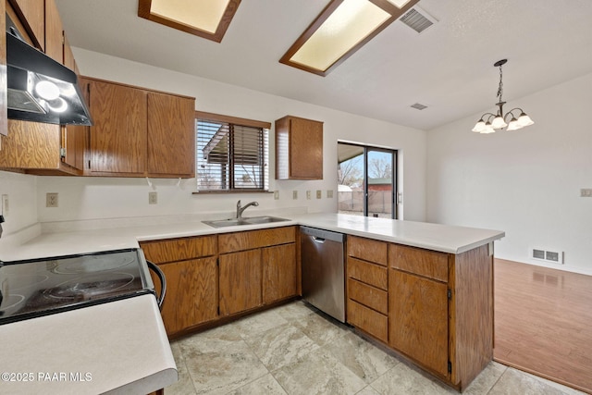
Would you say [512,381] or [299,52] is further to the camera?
[299,52]

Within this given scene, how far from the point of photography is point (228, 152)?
2.90m

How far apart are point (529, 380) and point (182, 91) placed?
3.63m

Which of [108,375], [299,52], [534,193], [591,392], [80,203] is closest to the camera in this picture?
[108,375]

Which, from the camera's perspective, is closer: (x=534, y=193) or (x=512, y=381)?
(x=512, y=381)

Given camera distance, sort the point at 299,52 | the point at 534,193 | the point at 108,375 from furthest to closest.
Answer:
1. the point at 534,193
2. the point at 299,52
3. the point at 108,375

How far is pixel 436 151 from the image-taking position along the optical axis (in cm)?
520

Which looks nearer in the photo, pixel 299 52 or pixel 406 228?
pixel 406 228

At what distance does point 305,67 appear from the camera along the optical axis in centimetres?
275

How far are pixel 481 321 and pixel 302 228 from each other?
158cm

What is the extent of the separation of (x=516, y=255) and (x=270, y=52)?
489cm

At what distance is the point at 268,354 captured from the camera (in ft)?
6.27

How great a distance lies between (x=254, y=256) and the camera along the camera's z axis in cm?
242

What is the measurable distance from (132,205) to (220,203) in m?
0.83

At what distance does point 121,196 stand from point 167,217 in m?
0.43

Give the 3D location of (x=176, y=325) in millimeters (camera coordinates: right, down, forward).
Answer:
(-952, 1014, 2035)

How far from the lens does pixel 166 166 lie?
2.26 m

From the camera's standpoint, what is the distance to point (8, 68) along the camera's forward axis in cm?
85

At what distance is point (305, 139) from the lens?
122 inches

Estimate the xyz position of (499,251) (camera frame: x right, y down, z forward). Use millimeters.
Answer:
(3517, 929, 4438)

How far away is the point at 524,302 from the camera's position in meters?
2.77

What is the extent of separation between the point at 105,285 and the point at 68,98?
0.83 m

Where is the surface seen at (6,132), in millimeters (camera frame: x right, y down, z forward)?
(-757, -169, 669)
